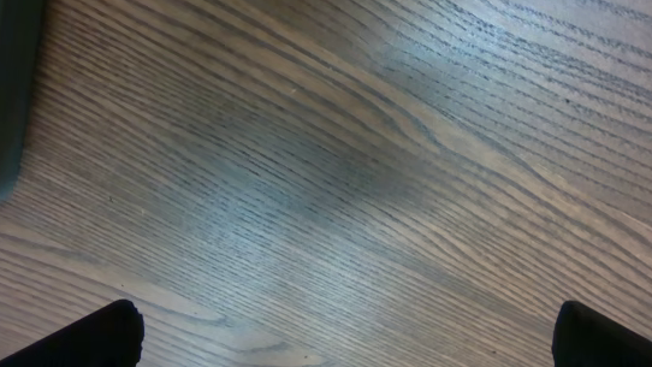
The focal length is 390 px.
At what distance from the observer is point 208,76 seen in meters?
0.180

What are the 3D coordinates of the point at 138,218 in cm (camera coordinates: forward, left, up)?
(21.3, 10.0, -1.9)

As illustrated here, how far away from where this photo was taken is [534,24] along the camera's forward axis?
6.31 inches

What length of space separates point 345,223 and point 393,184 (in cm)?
3.3

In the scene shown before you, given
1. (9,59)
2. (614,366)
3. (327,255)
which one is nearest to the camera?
(614,366)

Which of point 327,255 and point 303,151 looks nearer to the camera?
point 303,151

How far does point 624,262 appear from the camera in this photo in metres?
0.200

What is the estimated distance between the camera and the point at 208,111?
18.7 cm

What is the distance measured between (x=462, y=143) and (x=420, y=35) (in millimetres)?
54

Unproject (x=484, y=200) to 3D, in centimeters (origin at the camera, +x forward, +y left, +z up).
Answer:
(19.3, -8.0, -0.8)

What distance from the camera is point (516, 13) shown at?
0.159m

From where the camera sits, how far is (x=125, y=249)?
0.729 feet

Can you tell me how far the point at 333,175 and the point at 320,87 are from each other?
1.70 inches

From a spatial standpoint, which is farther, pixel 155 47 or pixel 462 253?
pixel 462 253

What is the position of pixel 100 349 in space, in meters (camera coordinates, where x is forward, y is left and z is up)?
(0.078, 0.044, -0.033)

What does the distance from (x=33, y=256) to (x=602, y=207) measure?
0.311 m

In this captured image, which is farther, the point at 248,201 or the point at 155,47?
the point at 248,201

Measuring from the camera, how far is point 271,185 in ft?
0.655

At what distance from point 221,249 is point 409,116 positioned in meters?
0.123

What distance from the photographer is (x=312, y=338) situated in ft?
0.779

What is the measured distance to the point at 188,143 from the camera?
0.194 m

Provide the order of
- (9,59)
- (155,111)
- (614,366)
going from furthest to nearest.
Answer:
(155,111) → (9,59) → (614,366)

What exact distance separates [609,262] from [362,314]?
13.7 centimetres
